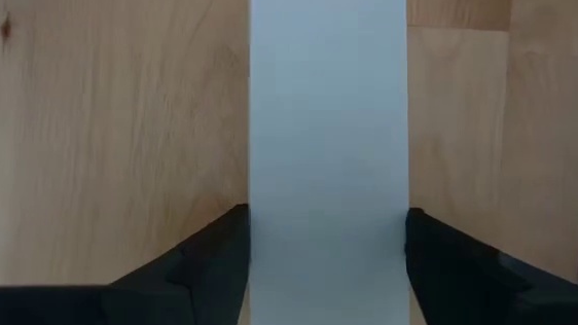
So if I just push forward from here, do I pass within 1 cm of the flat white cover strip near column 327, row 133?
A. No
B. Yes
A
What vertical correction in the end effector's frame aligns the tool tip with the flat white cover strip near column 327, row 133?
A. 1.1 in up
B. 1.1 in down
A
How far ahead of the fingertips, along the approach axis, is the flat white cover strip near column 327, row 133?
0.3 in
